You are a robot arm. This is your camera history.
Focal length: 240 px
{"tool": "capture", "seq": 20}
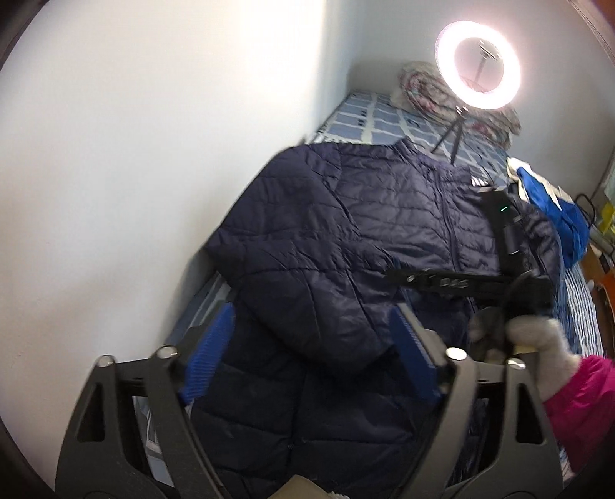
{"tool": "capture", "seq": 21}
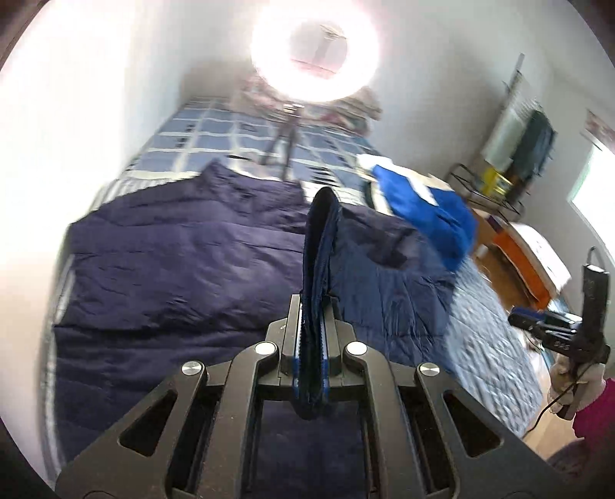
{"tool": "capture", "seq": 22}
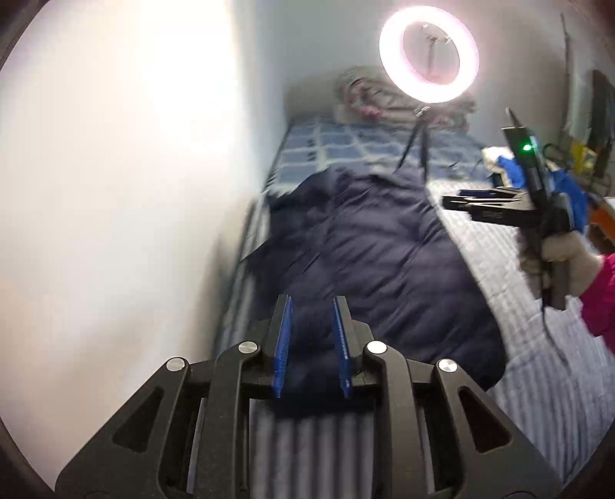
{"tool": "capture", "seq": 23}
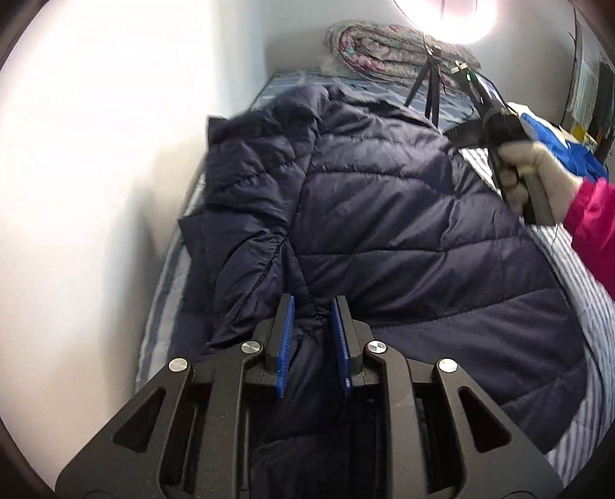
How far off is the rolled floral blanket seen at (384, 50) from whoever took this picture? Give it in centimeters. 70.3
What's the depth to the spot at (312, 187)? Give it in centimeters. 16.5
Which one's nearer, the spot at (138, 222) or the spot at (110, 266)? spot at (110, 266)
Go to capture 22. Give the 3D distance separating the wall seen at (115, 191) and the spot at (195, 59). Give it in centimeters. 24.4
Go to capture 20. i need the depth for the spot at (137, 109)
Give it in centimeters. 13.3
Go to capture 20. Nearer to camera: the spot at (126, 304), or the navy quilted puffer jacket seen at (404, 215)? spot at (126, 304)
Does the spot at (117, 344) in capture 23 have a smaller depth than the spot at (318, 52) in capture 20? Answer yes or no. Yes.
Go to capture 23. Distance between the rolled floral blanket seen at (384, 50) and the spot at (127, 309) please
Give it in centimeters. 113.1
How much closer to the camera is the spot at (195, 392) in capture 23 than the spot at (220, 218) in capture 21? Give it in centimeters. 33.5
